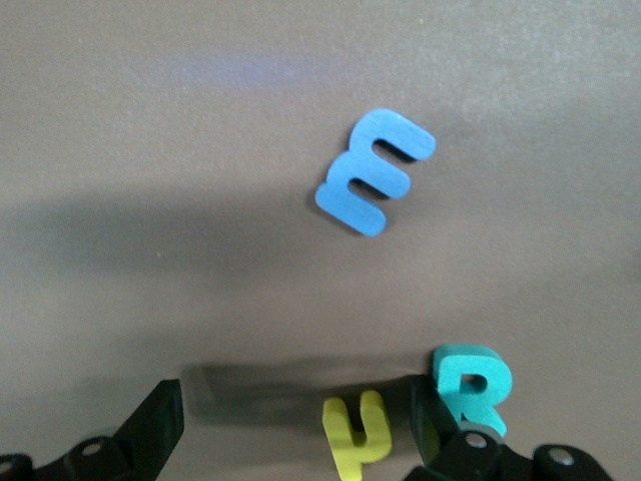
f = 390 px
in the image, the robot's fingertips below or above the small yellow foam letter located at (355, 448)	Above
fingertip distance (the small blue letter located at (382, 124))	11.0 cm
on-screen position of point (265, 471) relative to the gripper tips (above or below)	Below
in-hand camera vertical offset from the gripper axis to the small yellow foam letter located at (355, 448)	1.4 cm down
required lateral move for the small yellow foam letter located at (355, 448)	Right
